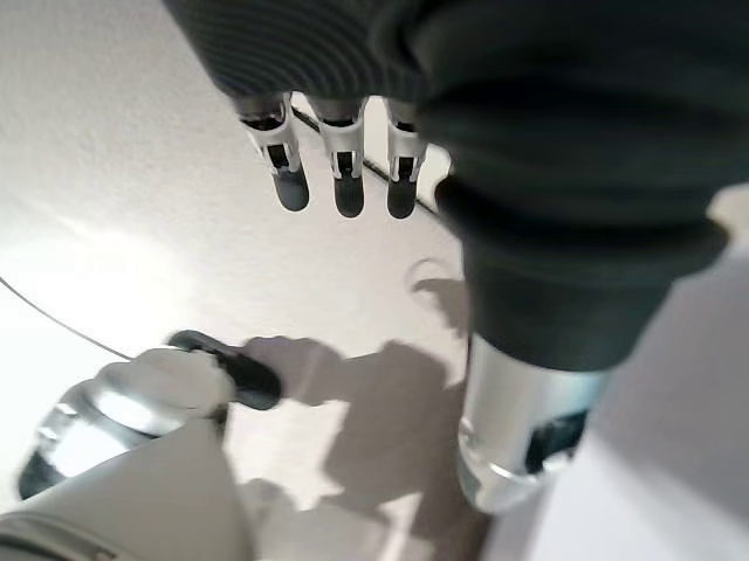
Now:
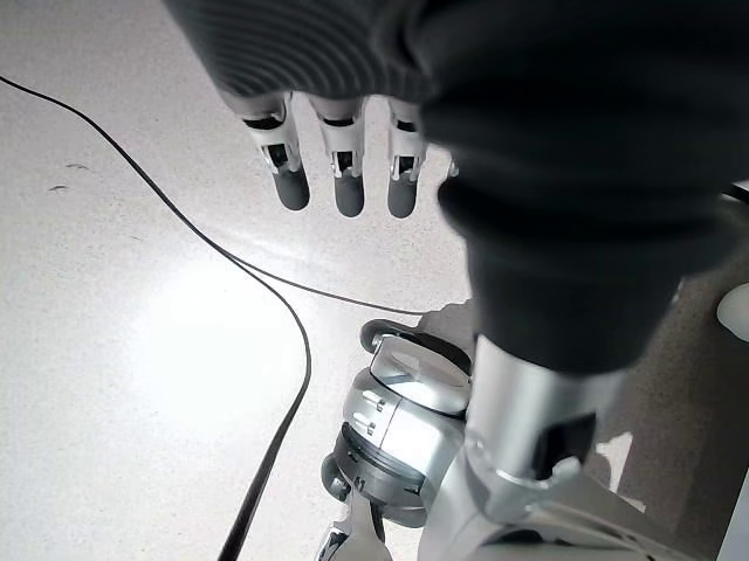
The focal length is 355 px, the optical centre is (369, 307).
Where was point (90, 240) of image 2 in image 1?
out of view
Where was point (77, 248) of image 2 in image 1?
out of view
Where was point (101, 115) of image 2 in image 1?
out of view
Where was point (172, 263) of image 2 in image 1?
out of view
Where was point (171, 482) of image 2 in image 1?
out of view
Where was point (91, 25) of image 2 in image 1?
out of view
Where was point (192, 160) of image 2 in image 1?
out of view
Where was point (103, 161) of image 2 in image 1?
out of view
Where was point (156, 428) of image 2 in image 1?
out of view
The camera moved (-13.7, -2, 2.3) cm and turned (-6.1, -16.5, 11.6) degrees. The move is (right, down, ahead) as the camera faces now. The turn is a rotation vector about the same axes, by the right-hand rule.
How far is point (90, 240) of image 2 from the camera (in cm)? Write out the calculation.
In image 1: out of view, so can't triangulate
Depth: about 63.7 cm
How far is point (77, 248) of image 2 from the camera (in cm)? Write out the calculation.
In image 1: out of view, so can't triangulate
Depth: about 64.0 cm
